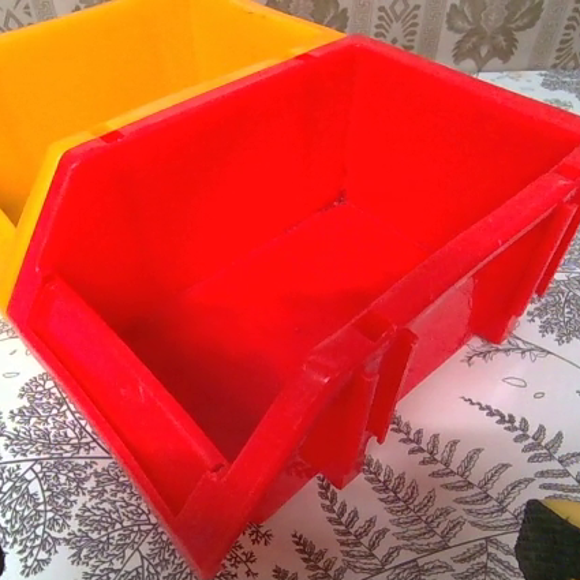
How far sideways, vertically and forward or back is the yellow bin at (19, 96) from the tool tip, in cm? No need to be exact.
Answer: left by 11; up by 6; forward by 21
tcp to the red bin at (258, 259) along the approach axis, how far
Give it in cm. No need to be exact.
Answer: 17
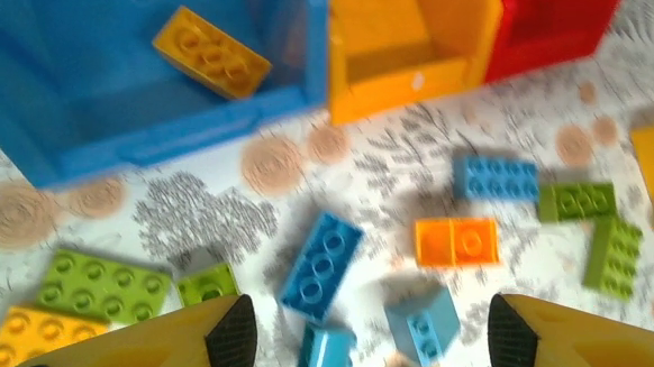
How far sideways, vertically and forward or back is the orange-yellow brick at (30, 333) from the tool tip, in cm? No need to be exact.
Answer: left by 17; down by 11; forward by 9
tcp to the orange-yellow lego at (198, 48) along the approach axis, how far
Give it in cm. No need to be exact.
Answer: 20
